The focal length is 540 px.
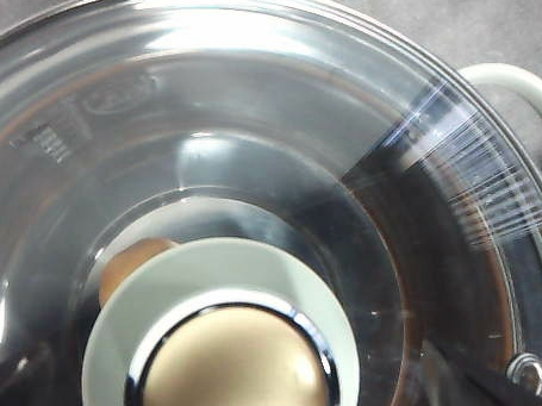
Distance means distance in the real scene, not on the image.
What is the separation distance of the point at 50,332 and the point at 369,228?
0.158 metres

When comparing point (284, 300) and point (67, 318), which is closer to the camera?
point (284, 300)

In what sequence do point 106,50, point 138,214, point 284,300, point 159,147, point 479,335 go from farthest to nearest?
point 138,214, point 159,147, point 479,335, point 106,50, point 284,300

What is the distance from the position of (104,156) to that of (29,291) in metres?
0.069

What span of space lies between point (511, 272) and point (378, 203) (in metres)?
0.067

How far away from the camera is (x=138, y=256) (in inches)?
8.40

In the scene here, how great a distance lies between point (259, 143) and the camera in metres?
0.253

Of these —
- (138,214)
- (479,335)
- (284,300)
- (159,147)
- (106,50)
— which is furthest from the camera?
(138,214)

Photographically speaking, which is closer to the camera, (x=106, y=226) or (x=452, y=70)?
(x=452, y=70)

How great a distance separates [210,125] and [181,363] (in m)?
0.146

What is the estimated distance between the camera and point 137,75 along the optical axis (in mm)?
191

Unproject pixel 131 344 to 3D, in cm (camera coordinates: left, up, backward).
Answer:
(3.3, -3.4, -12.7)

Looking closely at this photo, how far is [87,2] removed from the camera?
0.559ft

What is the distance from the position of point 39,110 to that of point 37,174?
0.037 metres

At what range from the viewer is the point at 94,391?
0.432 feet

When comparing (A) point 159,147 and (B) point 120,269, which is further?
(A) point 159,147

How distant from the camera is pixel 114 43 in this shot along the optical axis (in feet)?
0.577

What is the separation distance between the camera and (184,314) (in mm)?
113

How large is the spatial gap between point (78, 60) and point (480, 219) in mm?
150

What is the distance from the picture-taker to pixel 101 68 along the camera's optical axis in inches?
7.09

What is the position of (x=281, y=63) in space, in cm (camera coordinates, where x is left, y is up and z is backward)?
(-0.4, 4.9, -19.4)

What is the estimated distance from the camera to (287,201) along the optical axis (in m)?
0.270

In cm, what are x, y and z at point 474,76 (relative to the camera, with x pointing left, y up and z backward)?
(-7.6, 4.7, -20.9)
